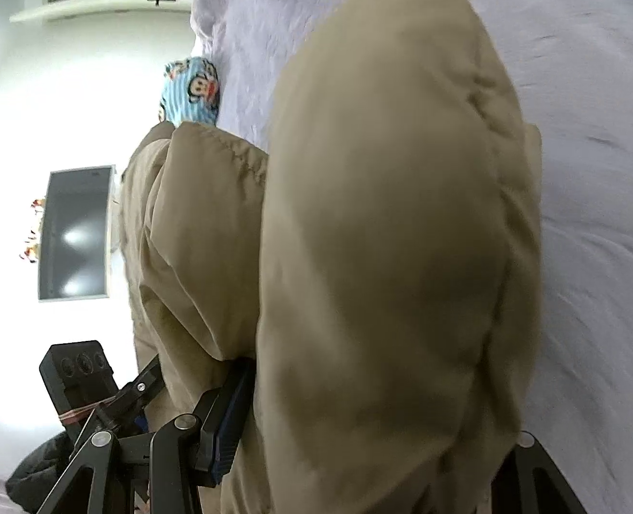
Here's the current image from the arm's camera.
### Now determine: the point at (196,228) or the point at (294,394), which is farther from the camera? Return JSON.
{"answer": "point at (196,228)"}

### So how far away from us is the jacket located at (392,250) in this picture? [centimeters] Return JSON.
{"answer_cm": 5.4}

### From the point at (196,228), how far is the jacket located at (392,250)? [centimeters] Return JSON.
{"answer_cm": 6.5}

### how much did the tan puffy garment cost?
can't tell from a photo

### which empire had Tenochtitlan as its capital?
the Aztec Empire

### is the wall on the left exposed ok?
no, mostly blown out

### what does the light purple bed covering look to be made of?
It looks like a soft, plush fleece-type fabric.

